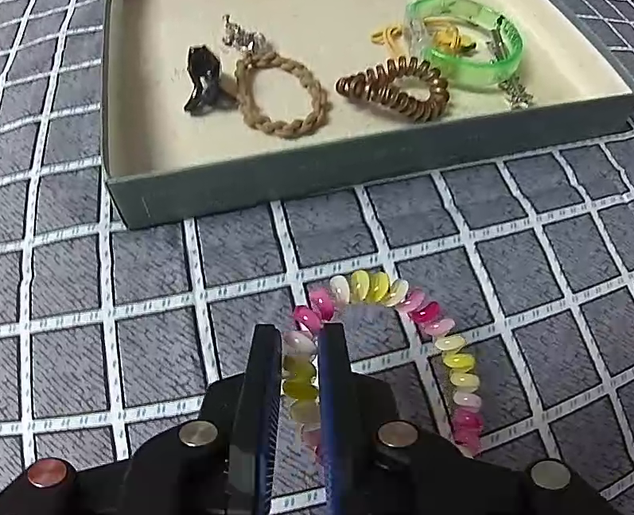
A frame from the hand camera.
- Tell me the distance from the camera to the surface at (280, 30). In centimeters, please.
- 28.1 centimeters
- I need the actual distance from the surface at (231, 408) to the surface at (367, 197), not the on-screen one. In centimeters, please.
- 14.8 centimeters
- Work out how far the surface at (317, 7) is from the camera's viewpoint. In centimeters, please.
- 29.7 centimeters
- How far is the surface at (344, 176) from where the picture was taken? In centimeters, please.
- 21.8 centimeters
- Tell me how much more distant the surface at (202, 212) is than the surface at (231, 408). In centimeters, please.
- 11.7 centimeters
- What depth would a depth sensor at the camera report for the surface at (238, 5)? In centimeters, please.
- 29.6 centimeters
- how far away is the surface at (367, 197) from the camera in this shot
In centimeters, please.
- 22.4 centimeters
